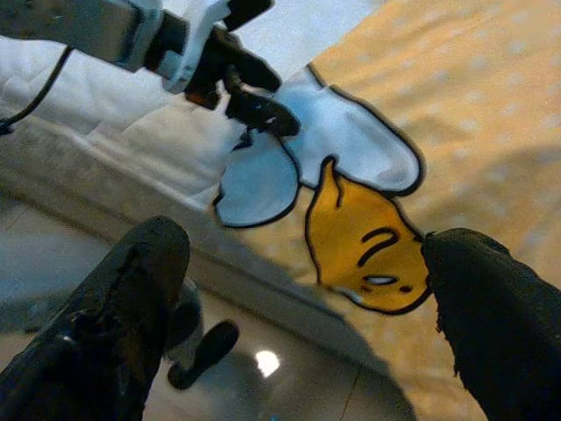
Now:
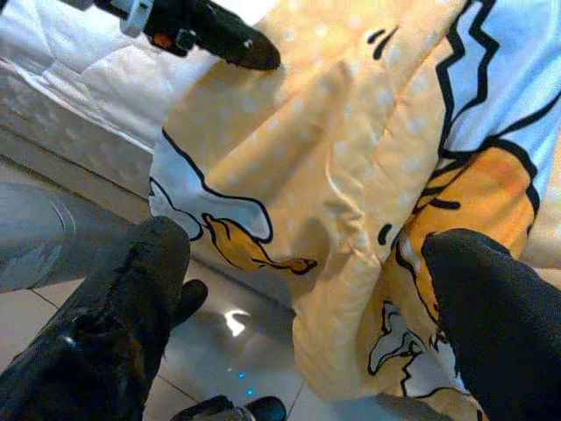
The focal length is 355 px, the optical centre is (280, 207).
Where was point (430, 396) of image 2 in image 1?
out of view
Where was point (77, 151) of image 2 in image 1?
[115, 200]
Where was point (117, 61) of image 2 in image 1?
[156, 119]
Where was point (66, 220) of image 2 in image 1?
hidden
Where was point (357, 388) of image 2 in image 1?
out of view
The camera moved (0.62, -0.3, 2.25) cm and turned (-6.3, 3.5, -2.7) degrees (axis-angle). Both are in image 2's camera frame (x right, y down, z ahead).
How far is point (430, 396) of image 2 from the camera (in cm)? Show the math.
In image 1: out of view, so can't triangulate
Depth ≈ 44.5 cm
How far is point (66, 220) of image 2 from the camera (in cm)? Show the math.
In image 1: hidden, so can't triangulate
Depth ≈ 34.4 cm
